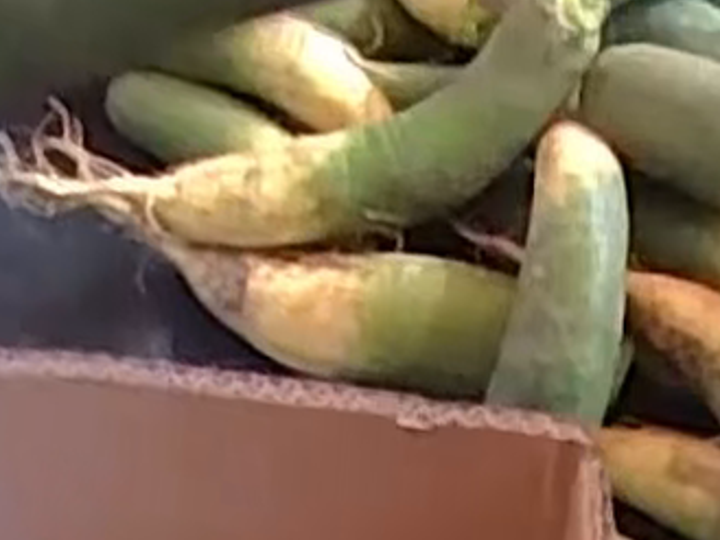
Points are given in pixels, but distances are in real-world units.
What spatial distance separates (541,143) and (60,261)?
24.4cm

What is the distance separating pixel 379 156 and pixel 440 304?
74 millimetres

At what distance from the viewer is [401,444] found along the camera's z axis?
33.3 centimetres

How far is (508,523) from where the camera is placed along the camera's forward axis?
1.124ft

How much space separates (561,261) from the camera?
0.705 metres

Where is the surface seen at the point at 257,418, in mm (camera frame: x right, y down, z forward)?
(-20, 30, 337)

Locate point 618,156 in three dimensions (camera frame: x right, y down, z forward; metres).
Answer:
(0.122, -0.054, 0.767)

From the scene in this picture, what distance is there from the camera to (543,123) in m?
0.783

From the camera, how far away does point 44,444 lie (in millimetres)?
352

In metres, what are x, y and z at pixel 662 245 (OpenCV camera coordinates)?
(0.146, -0.012, 0.785)

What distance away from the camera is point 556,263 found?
70.3 cm

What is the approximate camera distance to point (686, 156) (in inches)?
28.94

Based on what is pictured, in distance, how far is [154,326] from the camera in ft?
2.636

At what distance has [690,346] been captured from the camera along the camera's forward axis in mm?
724

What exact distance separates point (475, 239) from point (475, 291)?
0.038 m

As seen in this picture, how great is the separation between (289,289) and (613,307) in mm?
155

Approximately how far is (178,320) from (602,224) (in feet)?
0.705
